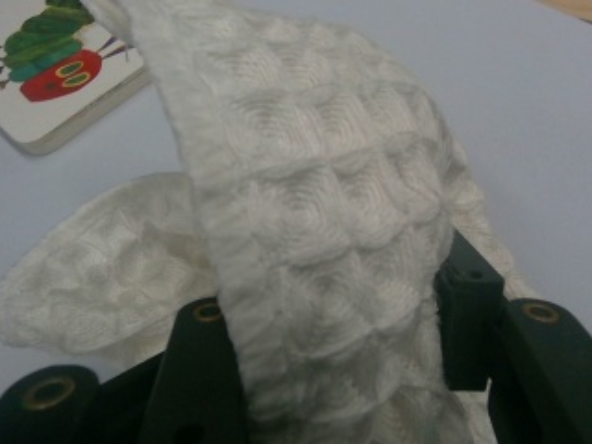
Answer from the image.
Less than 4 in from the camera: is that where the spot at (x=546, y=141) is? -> no
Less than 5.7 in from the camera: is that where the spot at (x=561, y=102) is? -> no
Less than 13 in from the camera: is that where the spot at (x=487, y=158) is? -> yes
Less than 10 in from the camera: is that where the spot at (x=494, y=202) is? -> yes
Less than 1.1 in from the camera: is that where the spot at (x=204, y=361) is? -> no
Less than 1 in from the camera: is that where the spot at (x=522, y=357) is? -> no
